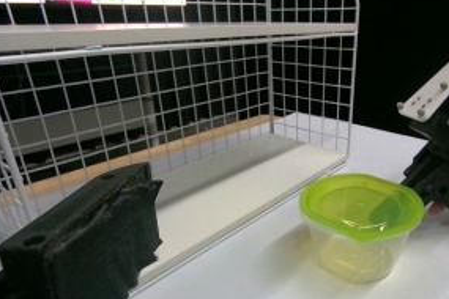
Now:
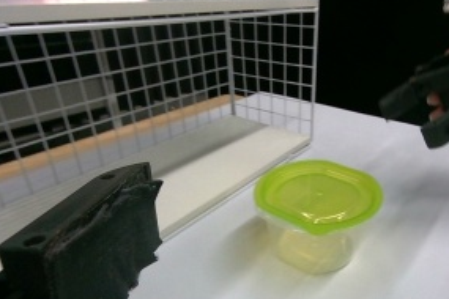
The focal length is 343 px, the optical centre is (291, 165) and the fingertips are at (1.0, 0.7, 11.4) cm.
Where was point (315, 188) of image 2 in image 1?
[357, 199]
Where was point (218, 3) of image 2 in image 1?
[262, 28]
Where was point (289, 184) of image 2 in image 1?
[332, 195]
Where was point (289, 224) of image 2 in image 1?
[333, 230]
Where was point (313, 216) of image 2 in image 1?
[356, 225]
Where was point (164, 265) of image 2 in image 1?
[209, 269]
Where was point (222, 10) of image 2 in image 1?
[266, 34]
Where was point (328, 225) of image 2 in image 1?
[371, 233]
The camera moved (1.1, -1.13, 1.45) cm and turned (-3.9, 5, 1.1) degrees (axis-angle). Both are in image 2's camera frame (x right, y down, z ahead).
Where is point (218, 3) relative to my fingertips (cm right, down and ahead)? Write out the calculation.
In image 1: (262, 28)
Lens distortion: small
Corrected for the turn = (262, 28) rotated by (3.9, -5, -1.1) degrees = (227, -1)
Parallax in x = 227 − 218 = 9 px, too small to triangulate
Depth by eye ≈ 29.4 cm
Right of the camera = (x − centre x) × depth ÷ focal length = (218 − 291) × 29.4 ÷ 343 = -6.3 cm
Down from the camera = (y − centre y) × depth ÷ focal length = (3 − 165) × 29.4 ÷ 343 = -13.9 cm
From the fingertips = (right, down, depth) − fingertips = (-6.3, -13.9, 29.4) − (1.0, 0.7, 11.4) = (-7.3, -14.6, 18.0) cm
Between the fingers? no
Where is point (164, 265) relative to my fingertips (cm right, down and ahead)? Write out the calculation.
In image 1: (209, 269)
Lens distortion: small
Corrected for the turn = (209, 269) rotated by (3.9, -5, -1.1) degrees = (180, 248)
Parallax in y = 248 − 265 = -17 px
Pixels from centre = 248 − 165 = 83 px
Depth = (focal length × move down − pixels from centre × move ahead) ÷ parallax = (343 × (-1.13) − 83 × 1.45) ÷ (-17) = (-387.59 − 120.35) ÷ (-17) = -507.94 ÷ (-17) = 29.9 cm
Right of the camera = (x − centre x) × depth ÷ focal length = (164 − 291) × 29.9 ÷ 343 = -11.1 cm
Down from the camera = (y − centre y) × depth ÷ focal length = (265 − 165) × 29.9 ÷ 343 = 8.7 cm
From the fingertips = (right, down, depth) − fingertips = (-11.1, 8.7, 29.9) − (1.0, 0.7, 11.4) = (-12.1, 8.0, 18.5) cm
Between the fingers? no
